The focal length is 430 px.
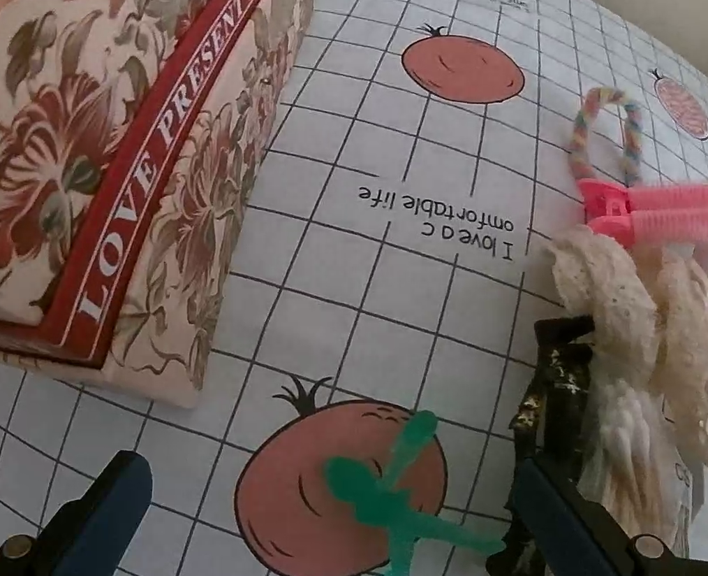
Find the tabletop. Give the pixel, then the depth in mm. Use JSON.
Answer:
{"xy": [401, 286], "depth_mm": 158}

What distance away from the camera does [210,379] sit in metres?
0.139

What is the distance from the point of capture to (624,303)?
0.110 meters

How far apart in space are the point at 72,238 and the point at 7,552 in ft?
0.201

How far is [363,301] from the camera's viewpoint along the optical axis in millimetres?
154

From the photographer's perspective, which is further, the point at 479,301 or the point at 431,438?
the point at 479,301

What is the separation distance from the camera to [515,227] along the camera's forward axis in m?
0.174

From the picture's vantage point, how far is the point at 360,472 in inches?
5.12

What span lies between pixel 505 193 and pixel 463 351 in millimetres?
76

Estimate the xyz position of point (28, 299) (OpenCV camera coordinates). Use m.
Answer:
(-0.046, 0.000, 0.048)

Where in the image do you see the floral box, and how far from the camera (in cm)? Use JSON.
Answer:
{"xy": [165, 146], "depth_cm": 7.8}

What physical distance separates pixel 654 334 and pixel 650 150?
0.169 meters

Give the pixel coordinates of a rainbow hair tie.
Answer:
(607, 131)

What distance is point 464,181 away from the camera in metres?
0.179

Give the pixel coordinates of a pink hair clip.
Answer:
[694,208]

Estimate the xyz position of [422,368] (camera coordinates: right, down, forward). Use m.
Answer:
(0.024, 0.028, 0.148)

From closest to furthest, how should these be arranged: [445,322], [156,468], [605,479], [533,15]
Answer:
1. [605,479]
2. [156,468]
3. [445,322]
4. [533,15]

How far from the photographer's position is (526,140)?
0.194 meters

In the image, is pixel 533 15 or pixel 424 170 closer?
pixel 424 170

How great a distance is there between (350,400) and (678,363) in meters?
0.110

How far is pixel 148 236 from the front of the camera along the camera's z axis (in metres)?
0.078
